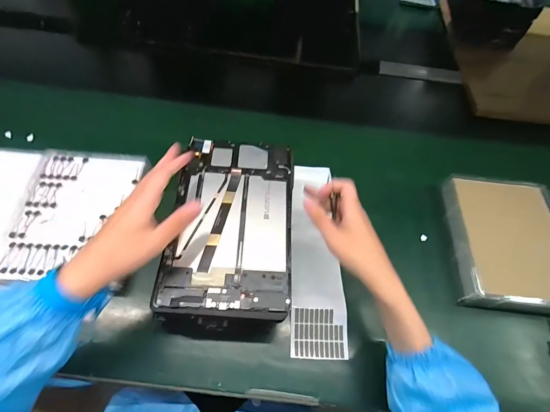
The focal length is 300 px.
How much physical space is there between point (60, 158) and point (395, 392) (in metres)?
0.584

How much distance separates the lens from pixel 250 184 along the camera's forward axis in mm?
408

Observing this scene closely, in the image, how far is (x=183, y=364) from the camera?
398mm

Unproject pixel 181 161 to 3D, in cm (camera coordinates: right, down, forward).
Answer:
(-11.1, -5.2, 35.0)

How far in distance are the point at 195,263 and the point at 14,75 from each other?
98.1 centimetres

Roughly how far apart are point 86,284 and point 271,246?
196 mm

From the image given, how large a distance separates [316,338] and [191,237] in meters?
0.224

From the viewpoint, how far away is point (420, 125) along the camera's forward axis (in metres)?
0.842

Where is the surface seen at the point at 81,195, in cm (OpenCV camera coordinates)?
(-30.0, -1.7, 45.8)

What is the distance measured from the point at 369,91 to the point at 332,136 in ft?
1.244

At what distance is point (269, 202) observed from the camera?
39.9 centimetres

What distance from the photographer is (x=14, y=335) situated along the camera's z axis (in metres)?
0.252

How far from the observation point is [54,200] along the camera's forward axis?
45.4 centimetres

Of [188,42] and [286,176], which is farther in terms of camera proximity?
[188,42]

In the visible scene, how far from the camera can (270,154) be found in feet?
1.425

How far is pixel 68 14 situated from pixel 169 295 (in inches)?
48.00

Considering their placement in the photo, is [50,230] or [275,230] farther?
[50,230]

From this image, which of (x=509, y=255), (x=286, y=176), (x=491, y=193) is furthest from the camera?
(x=491, y=193)

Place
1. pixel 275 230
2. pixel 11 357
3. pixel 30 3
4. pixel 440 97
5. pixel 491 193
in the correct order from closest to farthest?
1. pixel 11 357
2. pixel 275 230
3. pixel 491 193
4. pixel 440 97
5. pixel 30 3

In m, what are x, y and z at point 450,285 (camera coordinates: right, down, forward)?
(0.281, 0.127, 0.472)

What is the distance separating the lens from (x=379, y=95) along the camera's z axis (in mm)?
906

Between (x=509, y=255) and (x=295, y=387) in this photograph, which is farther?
(x=509, y=255)

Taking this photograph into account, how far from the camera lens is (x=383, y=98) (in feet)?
2.949
